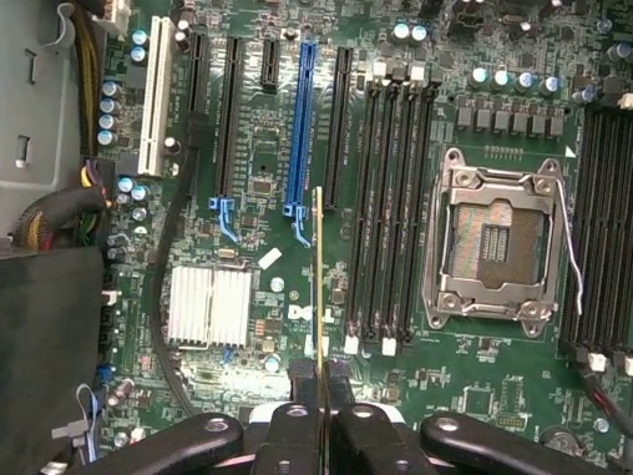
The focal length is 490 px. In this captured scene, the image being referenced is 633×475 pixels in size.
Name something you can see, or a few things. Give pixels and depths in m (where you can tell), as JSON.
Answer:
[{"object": "cpu socket", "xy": [496, 239], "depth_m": 0.283}, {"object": "ram", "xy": [319, 281]}]

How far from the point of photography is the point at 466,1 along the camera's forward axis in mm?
266

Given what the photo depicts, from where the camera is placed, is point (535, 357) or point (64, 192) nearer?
point (64, 192)

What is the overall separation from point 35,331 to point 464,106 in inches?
9.54

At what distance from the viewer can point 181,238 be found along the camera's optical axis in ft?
0.915

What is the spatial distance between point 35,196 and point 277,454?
0.654 feet

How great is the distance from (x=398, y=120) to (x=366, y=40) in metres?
0.049

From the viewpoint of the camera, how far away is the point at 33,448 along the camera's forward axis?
0.201 m

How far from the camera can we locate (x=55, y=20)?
0.752 ft

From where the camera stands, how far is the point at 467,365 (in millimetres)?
289

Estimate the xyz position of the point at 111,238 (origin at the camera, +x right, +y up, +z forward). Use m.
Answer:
(-0.115, -0.001, 0.272)

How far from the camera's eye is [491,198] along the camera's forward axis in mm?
278

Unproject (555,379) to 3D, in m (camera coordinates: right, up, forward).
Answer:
(0.139, -0.083, 0.291)

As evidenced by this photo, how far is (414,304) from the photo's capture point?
28.5cm

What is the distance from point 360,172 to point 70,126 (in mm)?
160

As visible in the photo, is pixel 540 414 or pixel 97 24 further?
pixel 540 414

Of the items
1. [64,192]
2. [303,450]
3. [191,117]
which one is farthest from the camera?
[191,117]

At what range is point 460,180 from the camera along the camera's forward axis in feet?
0.913
